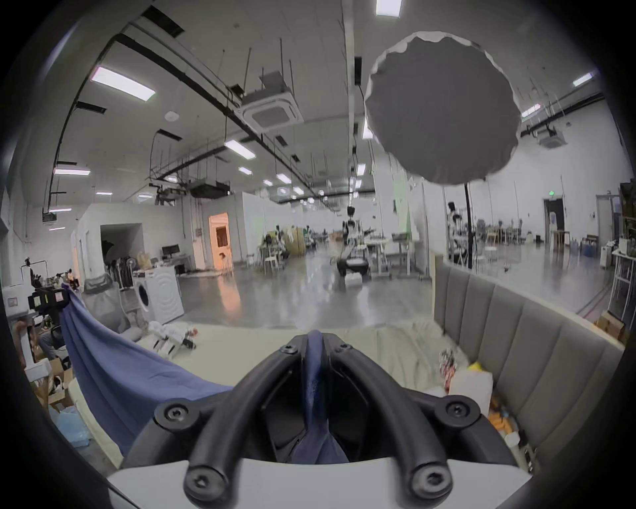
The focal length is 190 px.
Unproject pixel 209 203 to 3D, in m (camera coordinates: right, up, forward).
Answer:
(-4.618, 2.166, 6.964)

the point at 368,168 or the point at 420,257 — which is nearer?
the point at 420,257

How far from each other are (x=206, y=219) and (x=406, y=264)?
7635 mm

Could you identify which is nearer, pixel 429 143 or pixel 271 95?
pixel 429 143

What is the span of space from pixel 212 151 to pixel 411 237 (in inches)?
220.27

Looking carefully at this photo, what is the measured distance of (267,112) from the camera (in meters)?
2.606

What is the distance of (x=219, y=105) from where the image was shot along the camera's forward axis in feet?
7.988

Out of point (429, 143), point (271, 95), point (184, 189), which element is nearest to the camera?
point (429, 143)

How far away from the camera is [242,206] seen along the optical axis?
6765 millimetres

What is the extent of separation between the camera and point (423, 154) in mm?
834

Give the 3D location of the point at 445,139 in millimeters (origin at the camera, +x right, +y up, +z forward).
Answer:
(648, 589, 696)

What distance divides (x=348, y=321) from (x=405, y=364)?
1.506 m

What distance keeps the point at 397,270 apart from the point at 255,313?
124.01 inches

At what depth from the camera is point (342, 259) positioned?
4.213m

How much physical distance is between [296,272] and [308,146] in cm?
538.1

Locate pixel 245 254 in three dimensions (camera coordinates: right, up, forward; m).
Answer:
(-2.758, 0.027, 6.845)

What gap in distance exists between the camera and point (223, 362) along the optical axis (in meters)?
0.791

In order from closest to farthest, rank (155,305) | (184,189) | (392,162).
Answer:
(155,305), (392,162), (184,189)

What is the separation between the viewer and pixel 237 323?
7.550 feet

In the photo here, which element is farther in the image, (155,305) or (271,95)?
(271,95)

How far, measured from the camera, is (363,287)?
3273mm

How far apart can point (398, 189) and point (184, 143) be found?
7.464 meters

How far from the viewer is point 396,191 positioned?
4.113 m
